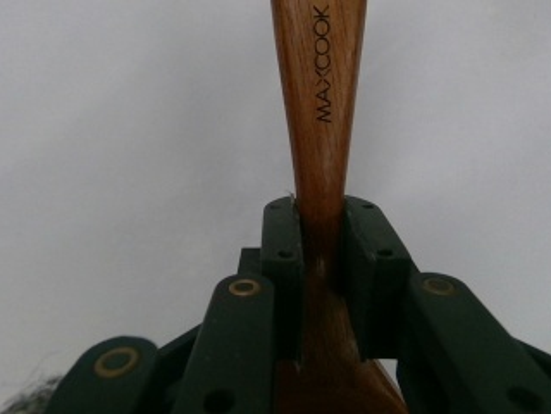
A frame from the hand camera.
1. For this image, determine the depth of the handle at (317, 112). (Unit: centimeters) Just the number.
8.9
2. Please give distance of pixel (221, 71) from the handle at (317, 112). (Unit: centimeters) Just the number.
7.9
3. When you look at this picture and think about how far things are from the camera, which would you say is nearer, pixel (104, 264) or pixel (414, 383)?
pixel (414, 383)
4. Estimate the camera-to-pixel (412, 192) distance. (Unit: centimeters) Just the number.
14.7
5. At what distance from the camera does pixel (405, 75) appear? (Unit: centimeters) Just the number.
15.4
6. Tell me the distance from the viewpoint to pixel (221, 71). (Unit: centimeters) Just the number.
15.3
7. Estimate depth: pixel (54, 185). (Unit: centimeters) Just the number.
14.6
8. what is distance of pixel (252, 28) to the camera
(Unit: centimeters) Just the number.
15.6
